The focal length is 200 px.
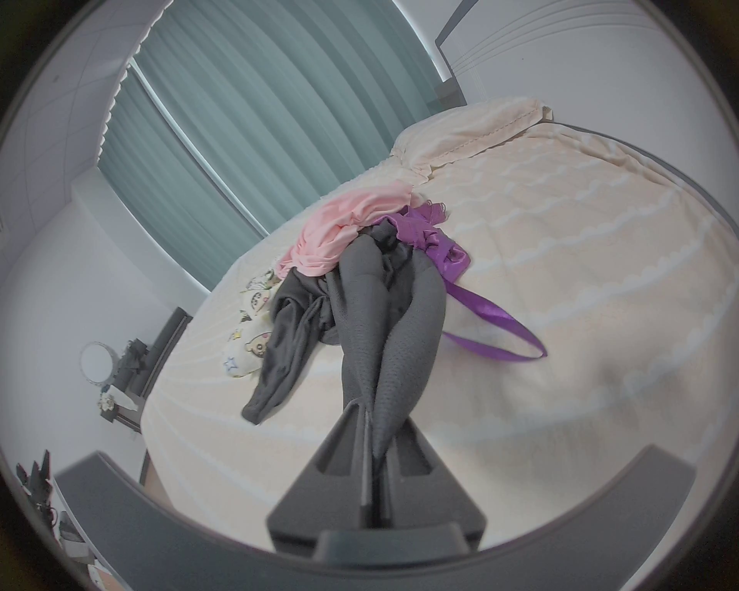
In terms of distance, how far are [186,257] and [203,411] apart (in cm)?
268.2

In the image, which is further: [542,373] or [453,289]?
[453,289]

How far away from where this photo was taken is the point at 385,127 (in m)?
1.070

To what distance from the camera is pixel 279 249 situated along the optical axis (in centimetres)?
78.1

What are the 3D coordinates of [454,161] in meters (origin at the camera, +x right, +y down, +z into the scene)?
(0.212, -0.332, 0.412)

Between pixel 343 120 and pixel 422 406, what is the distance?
154.4 cm

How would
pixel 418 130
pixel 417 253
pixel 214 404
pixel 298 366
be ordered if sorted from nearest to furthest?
pixel 417 253, pixel 298 366, pixel 214 404, pixel 418 130

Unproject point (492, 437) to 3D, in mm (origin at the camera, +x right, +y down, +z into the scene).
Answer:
(81, 93, 101)

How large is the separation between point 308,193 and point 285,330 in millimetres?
1488

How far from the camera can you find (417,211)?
294 millimetres

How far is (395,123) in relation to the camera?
3.444ft

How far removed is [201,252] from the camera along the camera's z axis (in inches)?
75.15

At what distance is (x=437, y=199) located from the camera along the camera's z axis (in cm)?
33.7

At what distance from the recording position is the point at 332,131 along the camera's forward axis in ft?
3.591

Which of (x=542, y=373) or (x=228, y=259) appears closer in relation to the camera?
(x=542, y=373)

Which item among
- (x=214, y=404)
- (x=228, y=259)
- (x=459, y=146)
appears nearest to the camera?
(x=214, y=404)

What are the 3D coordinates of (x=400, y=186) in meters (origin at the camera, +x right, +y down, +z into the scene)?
(0.054, -0.190, 0.317)

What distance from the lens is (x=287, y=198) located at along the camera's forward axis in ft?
4.808

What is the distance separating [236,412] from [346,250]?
306 millimetres

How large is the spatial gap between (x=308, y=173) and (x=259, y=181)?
0.431m

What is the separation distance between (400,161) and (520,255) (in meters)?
0.630

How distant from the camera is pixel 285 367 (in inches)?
9.23

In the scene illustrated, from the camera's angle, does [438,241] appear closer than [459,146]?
Yes
